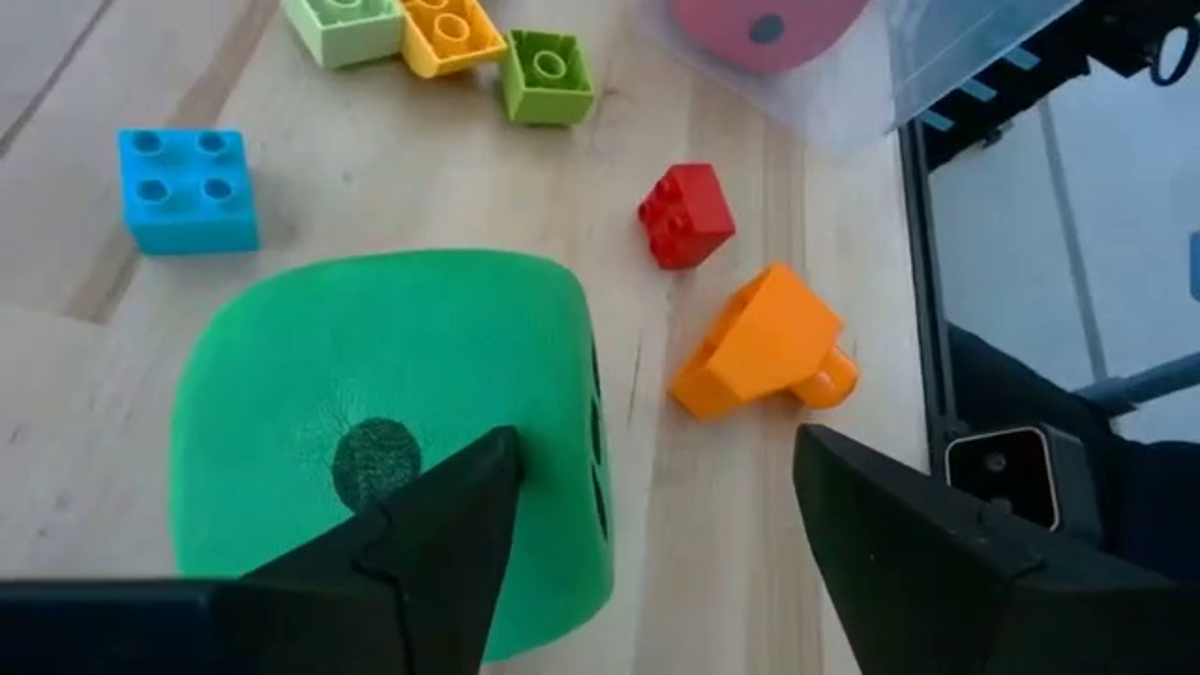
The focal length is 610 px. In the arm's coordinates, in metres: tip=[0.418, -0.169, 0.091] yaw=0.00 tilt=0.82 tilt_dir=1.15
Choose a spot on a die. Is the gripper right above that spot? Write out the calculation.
Die: pixel (385, 471)
Spot straight below the gripper: (508, 511)
Gap right in the picture ~ -0.046 m
Gap up in the picture ~ -0.004 m
Picture right, in the arm's axes = (cos(yaw), sin(yaw)) = (cos(0.00), sin(0.00)) = (1.000, 0.000)
Picture up, in the arm's axes = (-sin(yaw), cos(yaw)) = (0.000, 1.000)
Move = gap right * picture right + gap up * picture up = -0.046 * (1.000, 0.000) + (-0.004) * (0.000, 1.000) = (-0.046, -0.004) m
New position = tip + move = (0.418, -0.169) + (-0.046, -0.004) = (0.372, -0.173) m
Distance to move = sqrt((-0.046)**2 + (-0.004)**2) = 0.046 m
Lined up (within 0.02 m)? 0.046 >= 0.02, so no
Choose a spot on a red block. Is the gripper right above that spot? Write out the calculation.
Red block: pixel (685, 210)
Spot straight below the gripper: (508, 511)
Gap right in the picture ~ 0.055 m
Gap up in the picture ~ 0.113 m
Picture right, in the arm's axes = (cos(yaw), sin(yaw)) = (cos(0.00), sin(0.00)) = (1.000, 0.000)
Picture up, in the arm's axes = (-sin(yaw), cos(yaw)) = (0.000, 1.000)
Move = gap right * picture right + gap up * picture up = 0.055 * (1.000, 0.000) + 0.113 * (0.000, 1.000) = (0.055, 0.113) m
New position = tip + move = (0.418, -0.169) + (0.055, 0.113) = (0.473, -0.056) m
Distance to move = sqrt(0.055**2 + 0.113**2) = 0.126 m
Lined up (within 0.02 m)? 0.126 >= 0.02, so no
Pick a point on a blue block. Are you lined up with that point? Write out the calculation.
Blue block: pixel (190, 186)
Spot straight below the gripper: (508, 511)
Gap right in the picture ~ -0.107 m
Gap up in the picture ~ 0.085 m
Picture right, in the arm's axes = (cos(yaw), sin(yaw)) = (cos(0.00), sin(0.00)) = (1.000, 0.000)
Picture up, in the arm's axes = (-sin(yaw), cos(yaw)) = (0.000, 1.000)
Move = gap right * picture right + gap up * picture up = -0.107 * (1.000, 0.000) + 0.085 * (0.000, 1.000) = (-0.107, 0.085) m
New position = tip + move = (0.418, -0.169) + (-0.107, 0.085) = (0.311, -0.084) m
Distance to move = sqrt((-0.107)**2 + 0.085**2) = 0.137 m
Lined up (within 0.02 m)? 0.137 >= 0.02, so no
